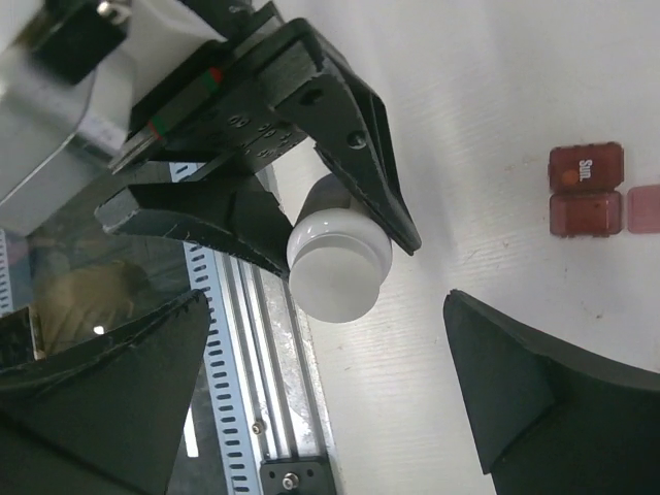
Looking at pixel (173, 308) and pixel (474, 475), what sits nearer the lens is pixel (173, 308).
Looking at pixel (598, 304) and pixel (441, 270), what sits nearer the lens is pixel (598, 304).
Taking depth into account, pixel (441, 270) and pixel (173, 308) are 22.6 cm apart.
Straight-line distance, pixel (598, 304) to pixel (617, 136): 11.0 cm.
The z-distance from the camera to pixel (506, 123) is 28.8 cm.
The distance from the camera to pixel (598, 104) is 26.4 cm.
